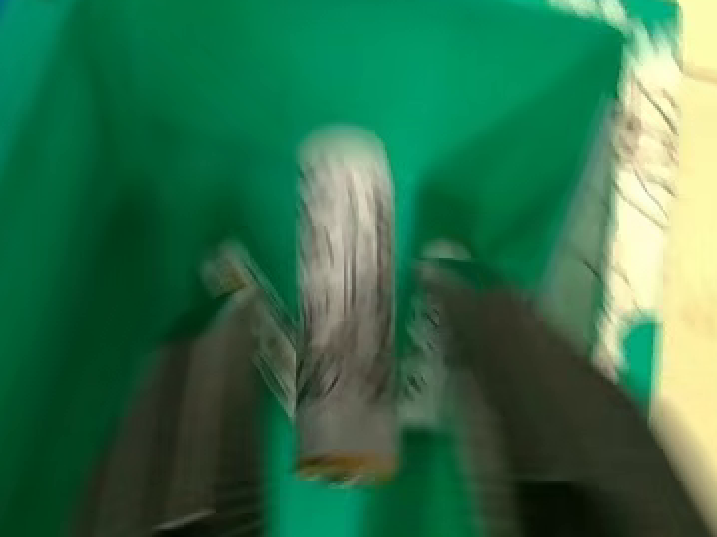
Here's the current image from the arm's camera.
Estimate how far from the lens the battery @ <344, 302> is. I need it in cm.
Maybe 15.9 cm.
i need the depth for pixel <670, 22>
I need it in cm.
Roughly 15.9 cm from the viewpoint.
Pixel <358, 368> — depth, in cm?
Looks like 15.6 cm.
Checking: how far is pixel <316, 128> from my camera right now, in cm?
Estimated at 20.0 cm.
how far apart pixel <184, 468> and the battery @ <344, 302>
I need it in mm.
Looks like 92 mm.
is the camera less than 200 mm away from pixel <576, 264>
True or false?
true
